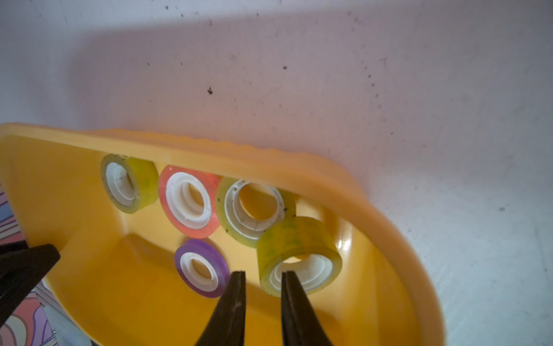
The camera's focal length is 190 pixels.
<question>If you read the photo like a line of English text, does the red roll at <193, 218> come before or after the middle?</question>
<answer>before</answer>
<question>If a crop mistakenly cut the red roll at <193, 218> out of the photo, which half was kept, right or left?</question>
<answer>right</answer>
